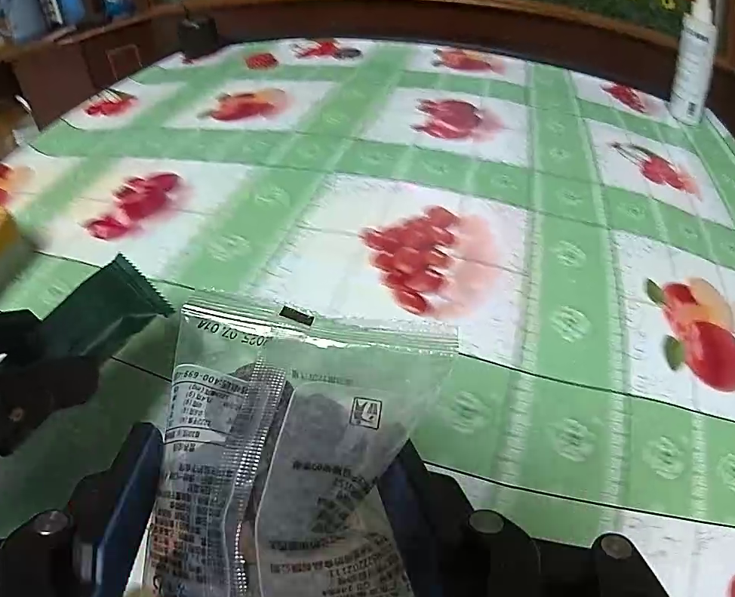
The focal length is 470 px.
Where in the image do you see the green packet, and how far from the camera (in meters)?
(115,306), 0.160 meters

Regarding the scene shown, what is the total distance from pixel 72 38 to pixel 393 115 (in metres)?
1.353

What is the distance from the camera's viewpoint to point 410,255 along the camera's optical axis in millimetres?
264

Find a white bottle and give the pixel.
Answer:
[693,57]

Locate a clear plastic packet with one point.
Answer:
(296, 404)

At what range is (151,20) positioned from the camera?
1.174 metres

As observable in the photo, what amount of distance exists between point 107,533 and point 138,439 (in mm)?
31

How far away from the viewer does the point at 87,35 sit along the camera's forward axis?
1.110 meters

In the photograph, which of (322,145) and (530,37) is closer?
(322,145)

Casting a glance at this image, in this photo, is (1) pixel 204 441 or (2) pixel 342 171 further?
(2) pixel 342 171

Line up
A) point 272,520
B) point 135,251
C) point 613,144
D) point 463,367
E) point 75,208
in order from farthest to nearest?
point 613,144 → point 75,208 → point 135,251 → point 463,367 → point 272,520

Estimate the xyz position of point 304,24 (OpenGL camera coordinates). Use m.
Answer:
(-0.140, 0.766, -1.134)

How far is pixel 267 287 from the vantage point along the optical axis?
0.811 ft

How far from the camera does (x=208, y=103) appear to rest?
1.466 ft

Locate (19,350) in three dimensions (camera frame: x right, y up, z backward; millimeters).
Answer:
(-143, -22, -153)

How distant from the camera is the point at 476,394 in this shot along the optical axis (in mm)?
201

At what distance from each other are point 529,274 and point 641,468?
0.408ft

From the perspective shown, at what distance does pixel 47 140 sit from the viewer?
411mm

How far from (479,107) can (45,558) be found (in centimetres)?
45.8

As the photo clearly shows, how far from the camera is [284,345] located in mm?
104
